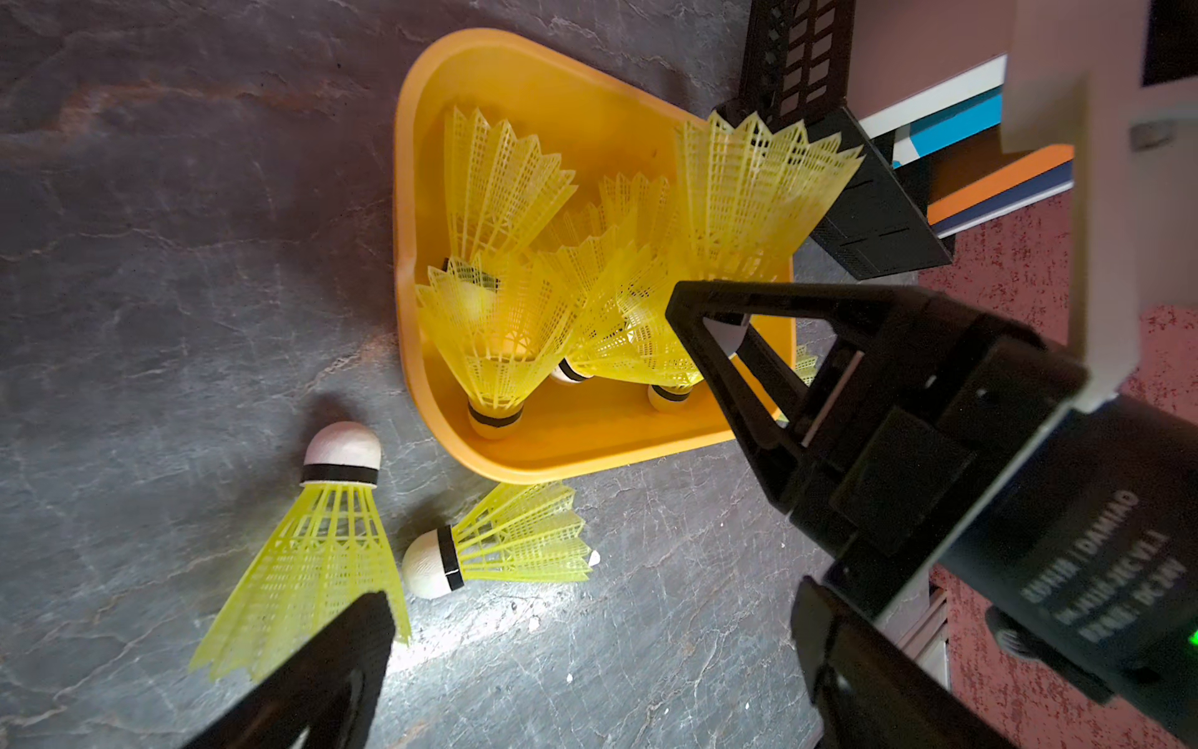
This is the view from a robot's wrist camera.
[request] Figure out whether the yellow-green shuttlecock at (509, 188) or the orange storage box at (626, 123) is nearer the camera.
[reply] yellow-green shuttlecock
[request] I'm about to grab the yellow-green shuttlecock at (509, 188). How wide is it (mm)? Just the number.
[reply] 55
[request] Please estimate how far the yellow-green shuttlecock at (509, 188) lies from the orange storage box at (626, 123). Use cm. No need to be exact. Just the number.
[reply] 8
